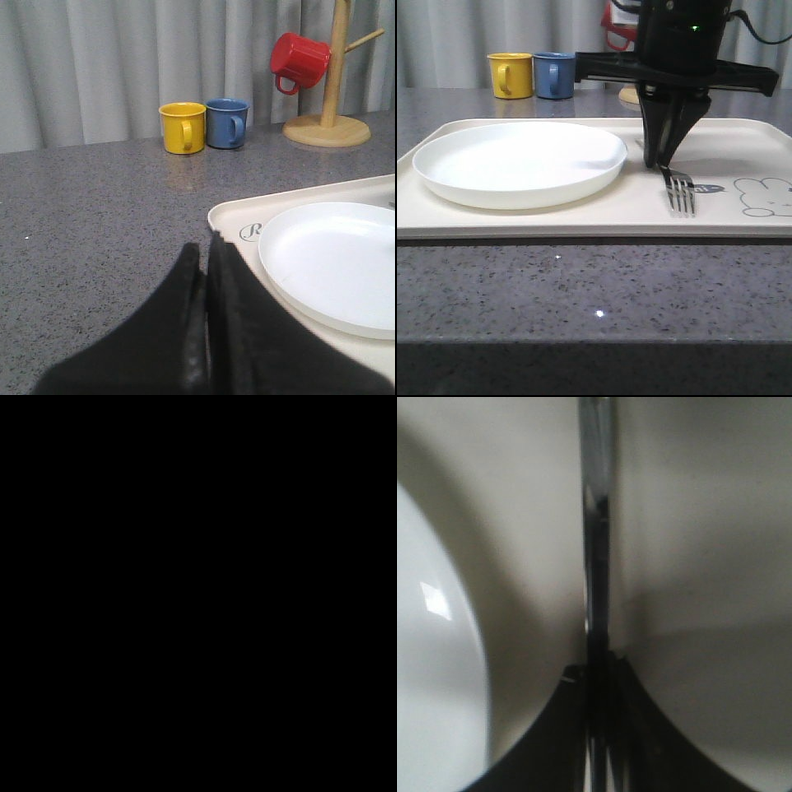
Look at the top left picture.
Input: What would you say the width of the red mug seen at <300, 60> is (centimeters)? Leave out the unit.
Output: 9.0
Input: Find the depth of the red mug seen at <300, 60>. (in centimeters) Leave out the unit.
Output: 62.1
Input: At what distance from the camera does the wooden mug tree seen at <327, 115> appear (centimeters)? Leave out the unit.
Output: 70.9
